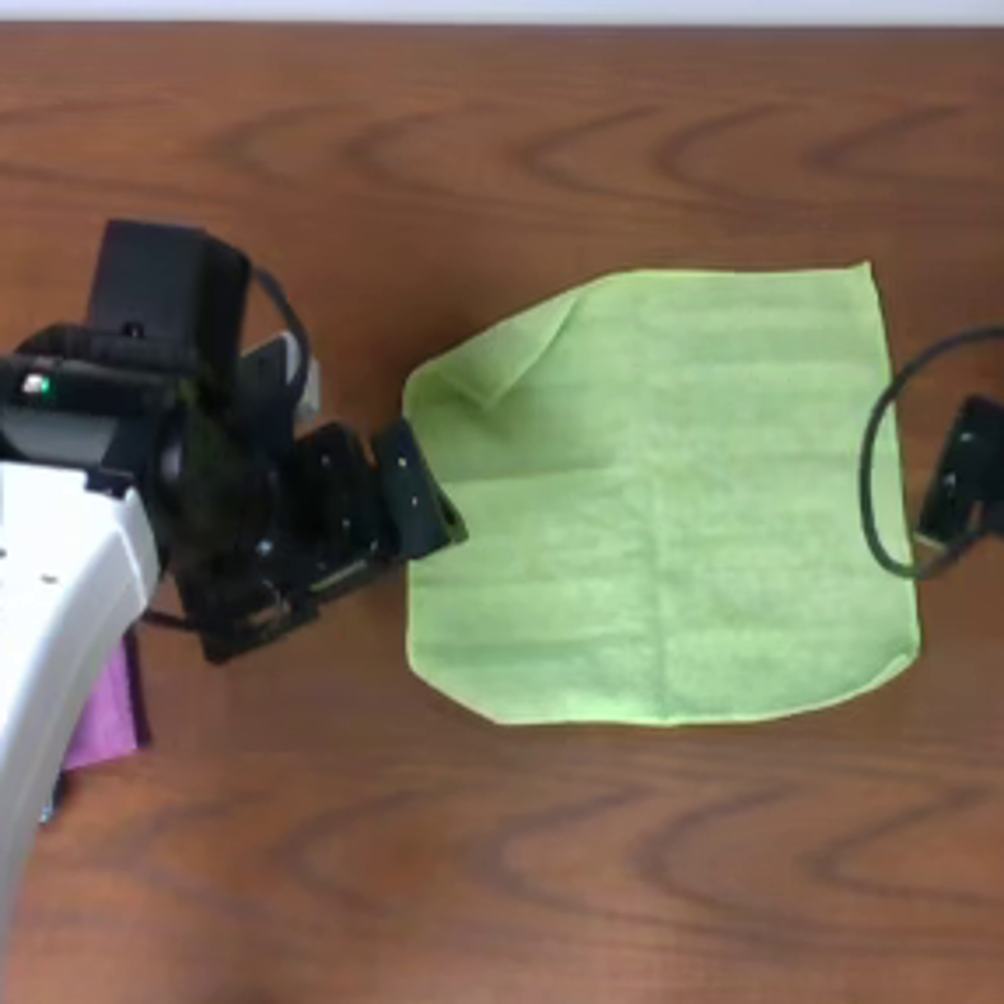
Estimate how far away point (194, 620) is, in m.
0.72
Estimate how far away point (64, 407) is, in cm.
54.0
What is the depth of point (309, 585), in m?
0.70
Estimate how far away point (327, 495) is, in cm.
70.4
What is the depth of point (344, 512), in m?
0.70
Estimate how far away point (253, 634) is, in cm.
76.0
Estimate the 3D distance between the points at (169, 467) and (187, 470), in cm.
1.5
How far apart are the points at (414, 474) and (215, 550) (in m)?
0.10
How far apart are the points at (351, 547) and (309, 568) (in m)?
0.02
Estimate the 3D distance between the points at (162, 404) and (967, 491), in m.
0.34
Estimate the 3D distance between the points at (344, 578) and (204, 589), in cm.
7.0
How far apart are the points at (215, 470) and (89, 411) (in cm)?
6.7
